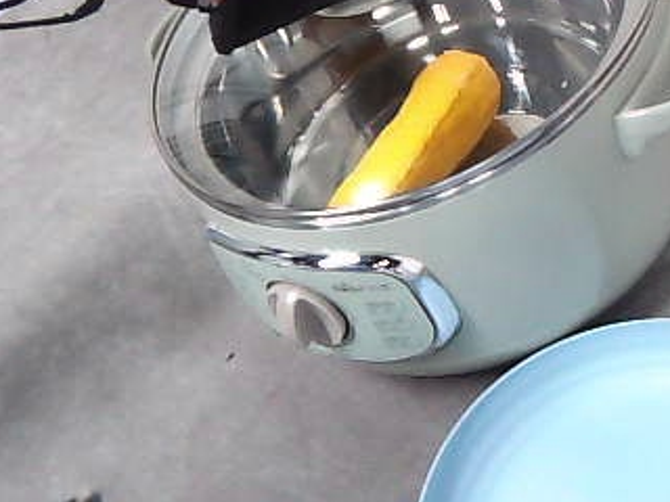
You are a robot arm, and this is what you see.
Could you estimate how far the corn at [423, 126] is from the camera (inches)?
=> Approximately 17.9 in.
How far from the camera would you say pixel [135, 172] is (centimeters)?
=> Approximately 67.3 cm.
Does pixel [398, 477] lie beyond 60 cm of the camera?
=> No.
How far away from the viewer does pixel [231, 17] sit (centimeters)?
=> Approximately 40.2 cm.
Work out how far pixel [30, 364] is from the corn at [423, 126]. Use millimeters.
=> Approximately 293 mm.
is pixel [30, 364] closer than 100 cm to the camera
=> Yes.
